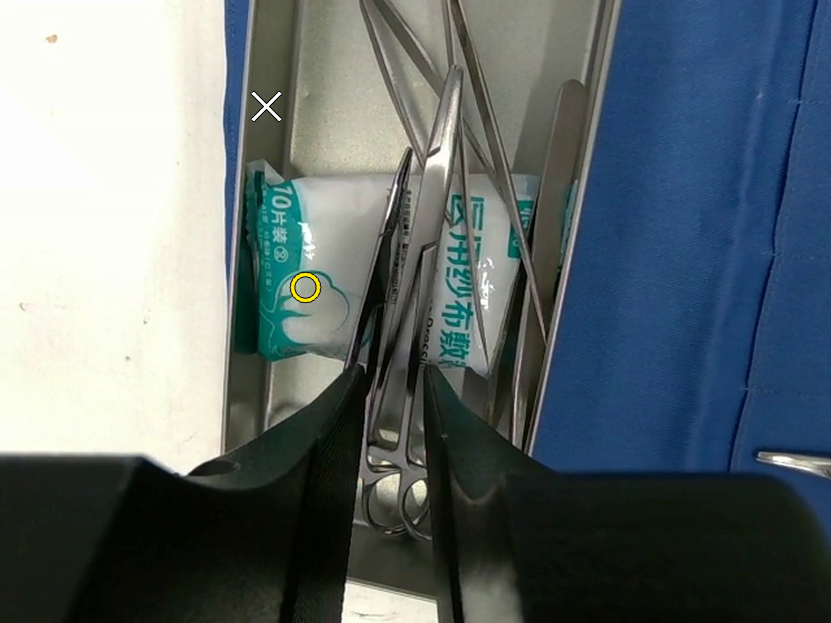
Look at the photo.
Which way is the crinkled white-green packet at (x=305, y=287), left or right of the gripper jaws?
left
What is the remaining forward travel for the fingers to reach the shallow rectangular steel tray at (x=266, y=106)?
0.06 meters
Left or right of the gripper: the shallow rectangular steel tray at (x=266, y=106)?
left
